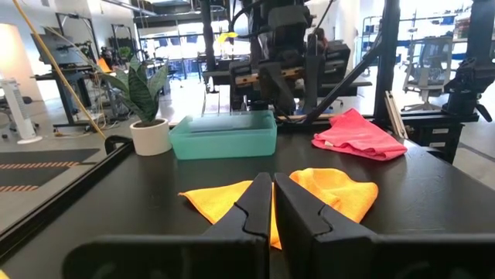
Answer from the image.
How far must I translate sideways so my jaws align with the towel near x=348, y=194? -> right: 0.144 m
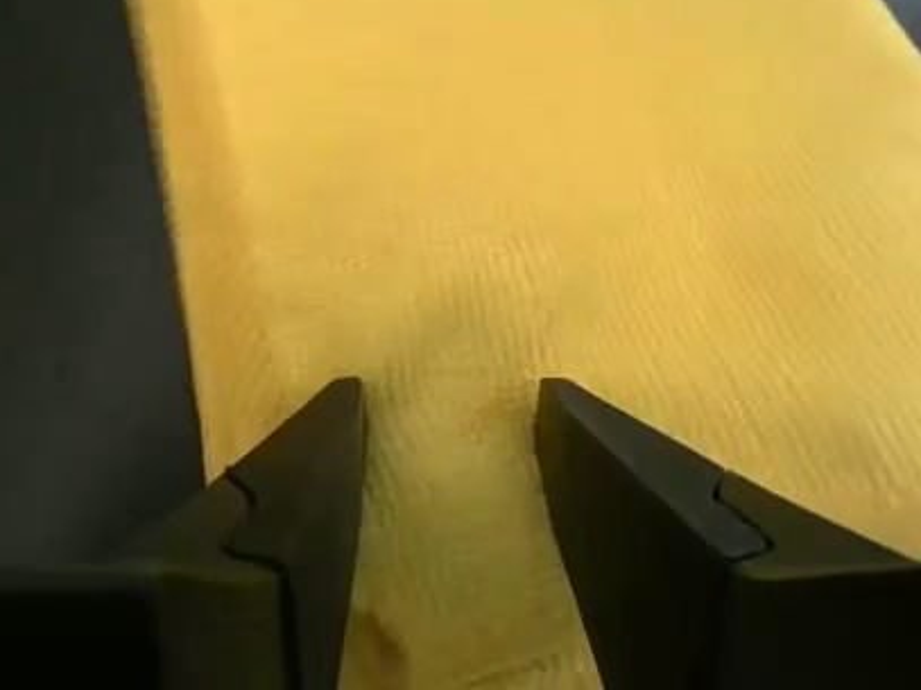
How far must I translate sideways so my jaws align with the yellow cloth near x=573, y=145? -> right: 0.023 m
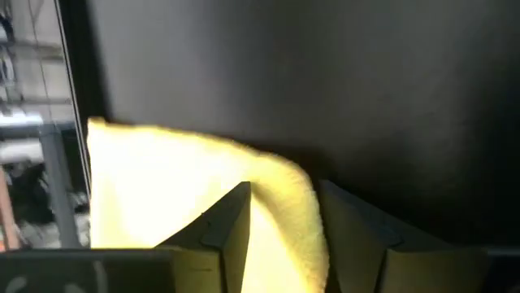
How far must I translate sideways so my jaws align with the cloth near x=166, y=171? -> left: 0.071 m
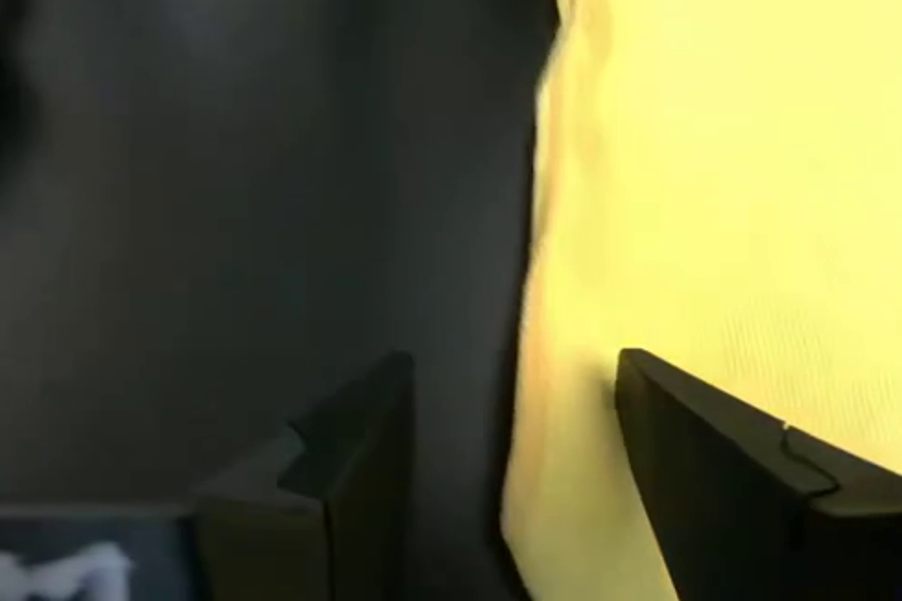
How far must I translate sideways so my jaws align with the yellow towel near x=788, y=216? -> right: 0.070 m
